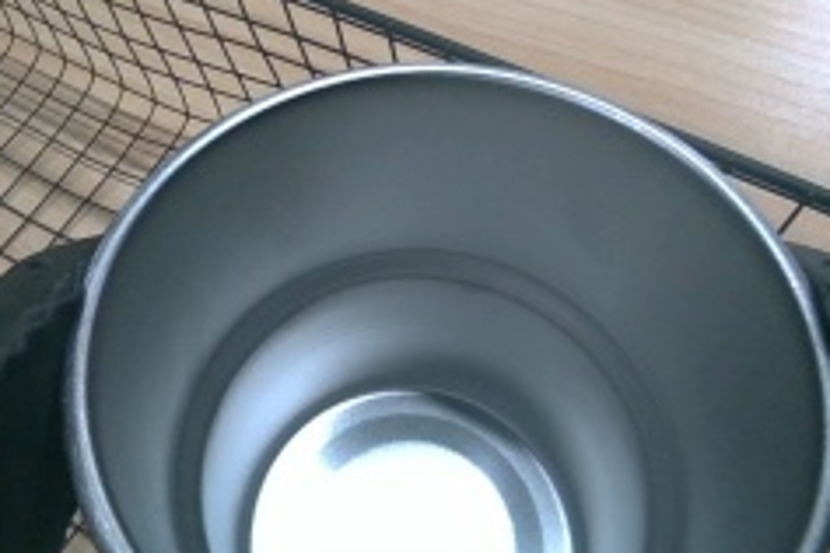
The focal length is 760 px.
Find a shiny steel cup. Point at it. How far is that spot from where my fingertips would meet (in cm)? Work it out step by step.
Where the fingertips would meet: at (419, 278), depth ~ 11.2 cm
Shiny steel cup: at (450, 393), depth ~ 12.7 cm
Forward = object depth - fingertip depth = 12.7 - 11.2 = 1.5 cm
Right of the fingertips ~ 0.6 cm
Down from the fingertips ~ 2.0 cm
Distance = sqrt(forward**2 + right**2 + down**2) = sqrt(1.5**2 + 0.6**2 + 2.0**2) = 2.6 cm
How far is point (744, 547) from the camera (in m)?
0.075
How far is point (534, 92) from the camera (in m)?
0.088
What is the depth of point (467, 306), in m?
0.115
